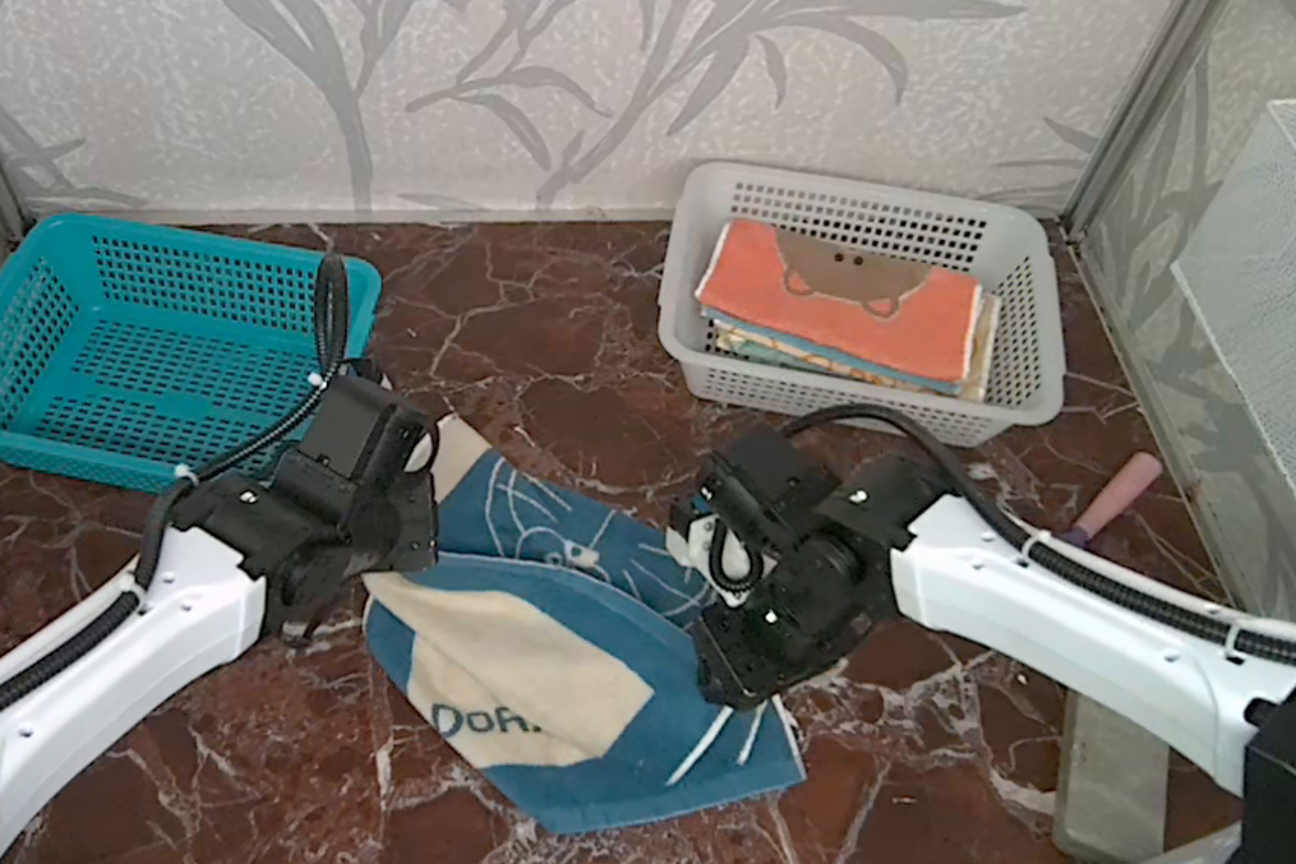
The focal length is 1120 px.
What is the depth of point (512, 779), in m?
0.849
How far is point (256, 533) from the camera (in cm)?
59.1
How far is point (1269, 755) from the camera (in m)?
0.429
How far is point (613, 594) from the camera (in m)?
0.901
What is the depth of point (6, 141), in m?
1.201
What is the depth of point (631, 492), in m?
1.023
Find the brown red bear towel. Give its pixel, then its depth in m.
(888, 298), 1.107 m
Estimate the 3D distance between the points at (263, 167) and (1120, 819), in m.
0.988
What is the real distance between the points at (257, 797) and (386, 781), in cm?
9.9
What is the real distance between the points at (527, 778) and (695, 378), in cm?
39.0
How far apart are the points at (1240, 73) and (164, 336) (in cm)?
106.7
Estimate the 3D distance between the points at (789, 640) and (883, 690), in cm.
24.6
